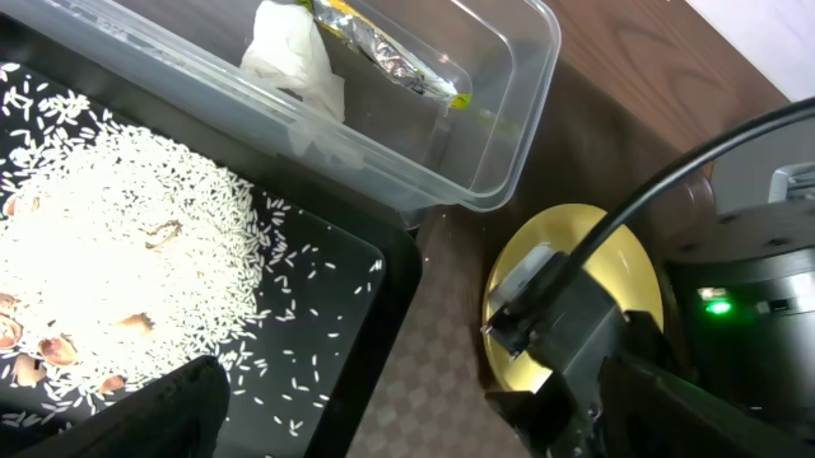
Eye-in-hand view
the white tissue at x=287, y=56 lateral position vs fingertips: left: 7 centimeters
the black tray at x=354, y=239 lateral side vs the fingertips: left
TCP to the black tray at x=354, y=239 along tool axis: 18 centimeters
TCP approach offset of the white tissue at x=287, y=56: 20 centimeters
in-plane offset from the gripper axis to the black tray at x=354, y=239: left: 4 centimeters, down: 6 centimeters
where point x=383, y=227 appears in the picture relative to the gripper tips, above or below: above
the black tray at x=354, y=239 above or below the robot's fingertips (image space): above
